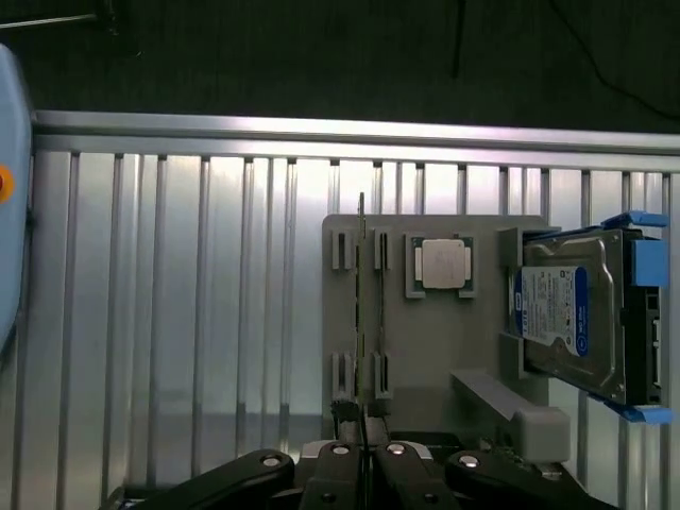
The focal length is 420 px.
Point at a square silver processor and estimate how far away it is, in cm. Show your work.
Position in the image: (442, 255)
Endpoints: (444, 239), (444, 288)
Size in the image = 288 - 239 = 49 px
Physical size ≈ 4.3 cm
Depth = focal length * physical size / size in the image = 420 * 4.3 / 49 = 36.9 cm
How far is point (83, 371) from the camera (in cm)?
37.6
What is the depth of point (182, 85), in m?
1.221
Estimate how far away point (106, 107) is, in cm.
120.7
